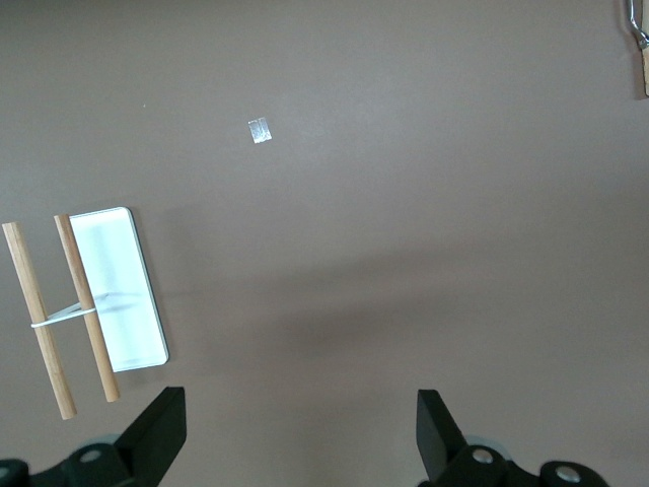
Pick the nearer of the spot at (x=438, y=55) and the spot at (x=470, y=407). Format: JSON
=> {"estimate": "spot at (x=438, y=55)"}
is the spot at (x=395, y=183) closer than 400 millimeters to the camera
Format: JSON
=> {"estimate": false}
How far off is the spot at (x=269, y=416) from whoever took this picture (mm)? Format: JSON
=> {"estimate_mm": 611}
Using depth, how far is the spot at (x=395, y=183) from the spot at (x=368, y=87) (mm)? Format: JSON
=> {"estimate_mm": 133}
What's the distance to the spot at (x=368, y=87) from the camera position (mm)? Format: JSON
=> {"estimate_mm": 528}
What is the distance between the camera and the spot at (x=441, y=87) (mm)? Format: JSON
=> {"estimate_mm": 525}
